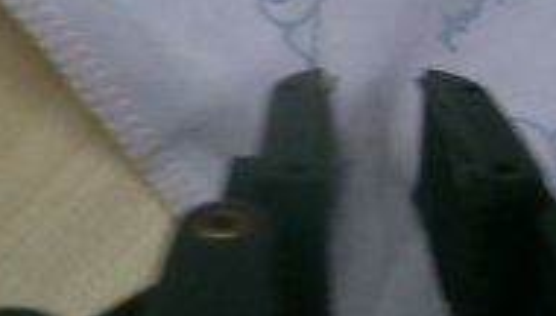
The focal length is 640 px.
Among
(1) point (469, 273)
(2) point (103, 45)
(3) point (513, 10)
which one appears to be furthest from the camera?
(3) point (513, 10)

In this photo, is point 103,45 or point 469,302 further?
point 103,45

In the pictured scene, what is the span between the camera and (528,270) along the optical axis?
7.6 centimetres

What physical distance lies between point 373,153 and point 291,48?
0.026 m

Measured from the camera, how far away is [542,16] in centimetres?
15.2

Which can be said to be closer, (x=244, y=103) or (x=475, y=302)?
(x=475, y=302)

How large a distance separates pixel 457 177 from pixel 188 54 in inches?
2.17

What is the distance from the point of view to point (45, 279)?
0.112m

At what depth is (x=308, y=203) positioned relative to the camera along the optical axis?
7.8cm

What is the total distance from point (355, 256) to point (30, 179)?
0.196 feet

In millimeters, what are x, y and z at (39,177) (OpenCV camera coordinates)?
(-43, 3, 118)

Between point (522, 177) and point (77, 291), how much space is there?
0.076 metres

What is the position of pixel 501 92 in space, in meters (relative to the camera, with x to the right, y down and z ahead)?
(0.049, -0.014, 0.135)

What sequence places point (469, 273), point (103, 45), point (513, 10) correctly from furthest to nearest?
point (513, 10) > point (103, 45) > point (469, 273)

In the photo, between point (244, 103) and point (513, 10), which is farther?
point (513, 10)

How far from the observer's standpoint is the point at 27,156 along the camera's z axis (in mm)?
119

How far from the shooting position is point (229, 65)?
0.113 meters

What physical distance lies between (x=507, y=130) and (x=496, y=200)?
0.014 meters

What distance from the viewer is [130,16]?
11.4cm

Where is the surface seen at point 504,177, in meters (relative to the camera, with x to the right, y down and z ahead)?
(0.027, 0.002, 0.075)

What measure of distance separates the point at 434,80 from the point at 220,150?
3.7cm

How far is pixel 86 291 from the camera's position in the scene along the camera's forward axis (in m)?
0.113

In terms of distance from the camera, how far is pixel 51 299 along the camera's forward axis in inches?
4.40
